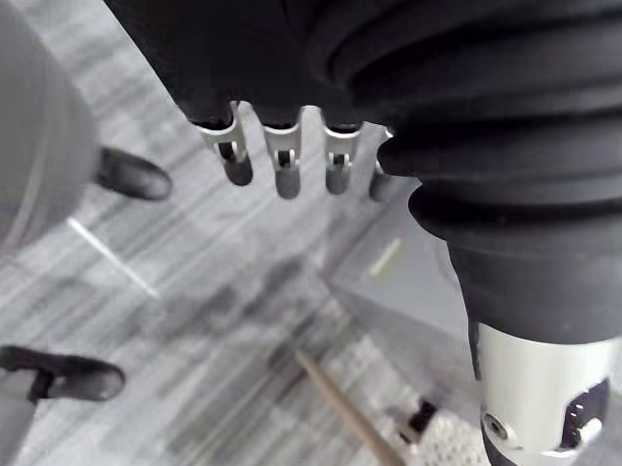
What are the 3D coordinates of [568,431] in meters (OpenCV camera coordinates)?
(0.079, 0.061, 0.090)

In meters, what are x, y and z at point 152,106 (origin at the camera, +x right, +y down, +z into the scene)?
(-0.277, -0.221, 0.558)

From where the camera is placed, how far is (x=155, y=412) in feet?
1.926

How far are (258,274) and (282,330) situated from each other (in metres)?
0.145

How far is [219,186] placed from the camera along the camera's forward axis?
0.617 m

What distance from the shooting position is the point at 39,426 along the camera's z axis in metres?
0.509

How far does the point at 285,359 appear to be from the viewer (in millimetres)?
701

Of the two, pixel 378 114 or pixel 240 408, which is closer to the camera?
pixel 378 114

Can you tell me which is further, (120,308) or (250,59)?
(120,308)

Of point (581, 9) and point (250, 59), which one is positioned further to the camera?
point (250, 59)

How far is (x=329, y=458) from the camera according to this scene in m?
0.770

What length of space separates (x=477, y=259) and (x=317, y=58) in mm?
53

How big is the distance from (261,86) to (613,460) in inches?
20.55

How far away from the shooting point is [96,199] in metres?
0.531

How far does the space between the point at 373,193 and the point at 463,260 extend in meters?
0.090

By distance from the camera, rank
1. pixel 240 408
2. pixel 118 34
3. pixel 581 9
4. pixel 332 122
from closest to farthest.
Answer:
pixel 581 9 < pixel 332 122 < pixel 118 34 < pixel 240 408

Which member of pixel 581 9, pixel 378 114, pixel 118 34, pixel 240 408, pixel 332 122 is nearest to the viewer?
pixel 581 9

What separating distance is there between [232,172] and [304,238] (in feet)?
1.792

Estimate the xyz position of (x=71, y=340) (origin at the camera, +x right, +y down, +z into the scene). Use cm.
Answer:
(-40.3, 18.2, 52.4)

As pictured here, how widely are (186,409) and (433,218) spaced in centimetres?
70.7

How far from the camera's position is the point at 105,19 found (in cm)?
52.2

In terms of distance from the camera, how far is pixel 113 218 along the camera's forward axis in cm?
54.3

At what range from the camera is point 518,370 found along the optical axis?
72 millimetres
